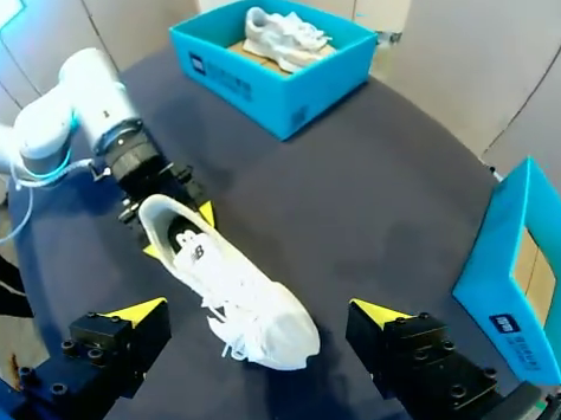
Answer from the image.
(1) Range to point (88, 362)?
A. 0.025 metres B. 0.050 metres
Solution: B
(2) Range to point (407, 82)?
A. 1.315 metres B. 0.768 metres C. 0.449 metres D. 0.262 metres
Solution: A
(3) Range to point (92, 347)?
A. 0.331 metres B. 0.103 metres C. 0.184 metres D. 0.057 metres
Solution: D
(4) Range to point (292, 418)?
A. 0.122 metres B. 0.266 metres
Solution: B
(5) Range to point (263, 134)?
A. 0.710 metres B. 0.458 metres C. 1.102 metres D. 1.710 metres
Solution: B
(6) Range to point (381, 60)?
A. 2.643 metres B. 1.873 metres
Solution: B
